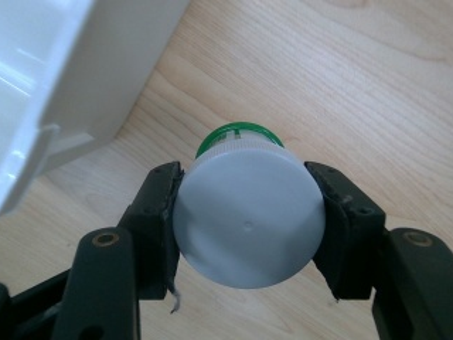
The real width of the small bottle @ 248,217 is roughly 4.1 centimeters.
The small bottle @ 248,217 has a depth from the camera of 8.2 centimeters.
